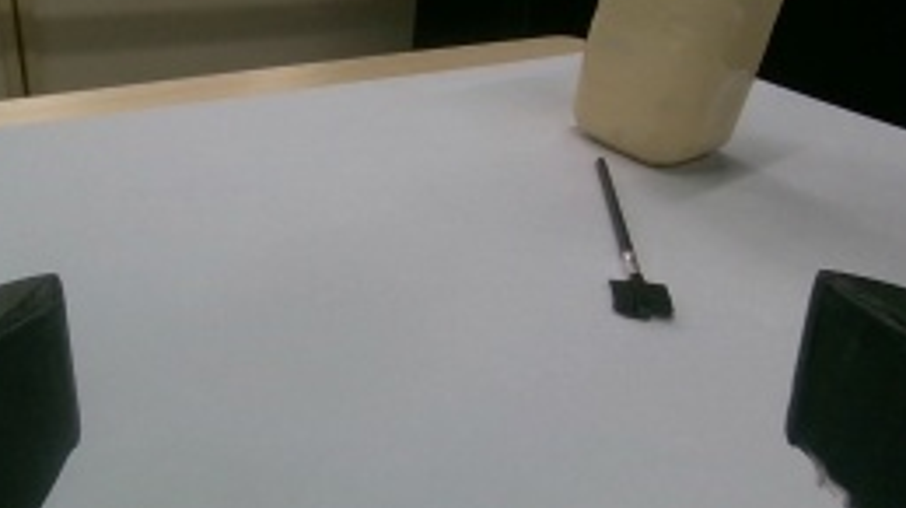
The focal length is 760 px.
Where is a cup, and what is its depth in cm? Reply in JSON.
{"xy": [676, 50], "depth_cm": 42.0}
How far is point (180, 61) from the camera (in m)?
1.62
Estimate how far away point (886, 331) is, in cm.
7.0
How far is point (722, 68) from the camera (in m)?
0.42
